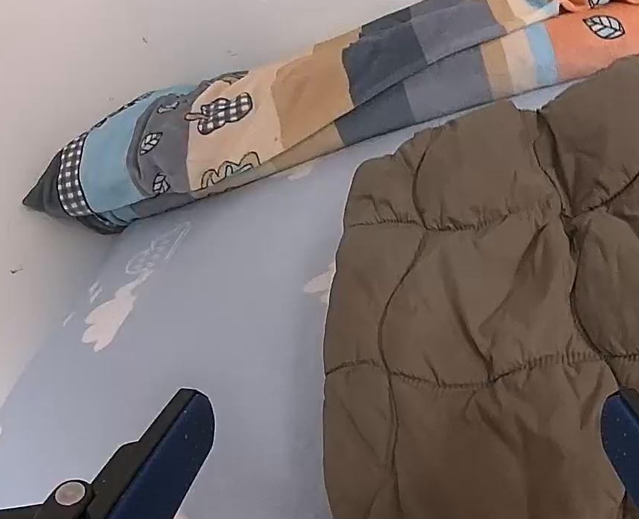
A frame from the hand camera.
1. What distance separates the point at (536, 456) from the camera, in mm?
I'd estimate 140 mm.
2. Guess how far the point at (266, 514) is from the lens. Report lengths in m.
Somewhere near 0.272 m.
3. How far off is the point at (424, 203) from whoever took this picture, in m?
About 0.264 m from the camera.
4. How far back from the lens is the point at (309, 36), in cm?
104.9 cm.
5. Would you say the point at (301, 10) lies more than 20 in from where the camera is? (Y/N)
Y
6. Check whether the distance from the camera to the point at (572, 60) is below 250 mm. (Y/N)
N
